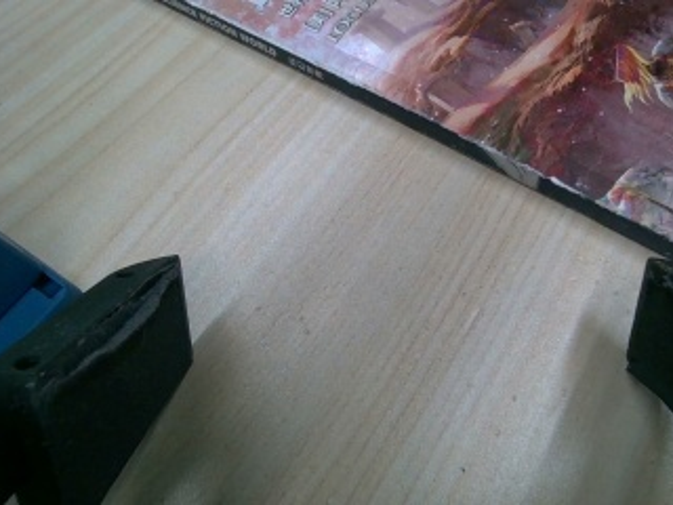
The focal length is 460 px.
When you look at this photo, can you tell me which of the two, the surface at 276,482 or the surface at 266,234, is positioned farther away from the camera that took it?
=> the surface at 266,234
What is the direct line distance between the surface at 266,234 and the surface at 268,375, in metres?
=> 0.035 m
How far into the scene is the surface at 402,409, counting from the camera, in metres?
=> 0.094 m
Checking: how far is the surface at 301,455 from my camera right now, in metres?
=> 0.091 m
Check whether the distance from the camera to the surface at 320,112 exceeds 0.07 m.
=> yes
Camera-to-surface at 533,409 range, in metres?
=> 0.092 m
